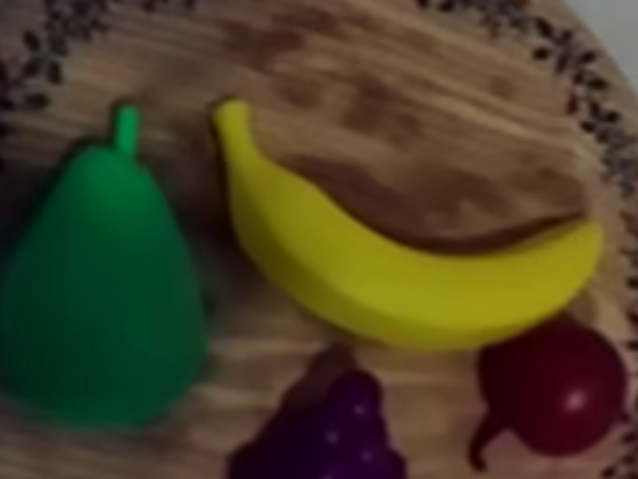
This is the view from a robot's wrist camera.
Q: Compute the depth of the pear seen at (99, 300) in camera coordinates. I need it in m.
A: 0.273
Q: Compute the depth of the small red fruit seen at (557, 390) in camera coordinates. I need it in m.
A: 0.338
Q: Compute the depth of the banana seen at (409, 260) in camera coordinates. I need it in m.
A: 0.322
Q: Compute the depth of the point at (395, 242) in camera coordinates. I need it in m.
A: 0.356
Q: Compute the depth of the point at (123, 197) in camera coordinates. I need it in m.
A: 0.282
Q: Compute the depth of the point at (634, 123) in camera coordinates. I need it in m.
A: 0.383
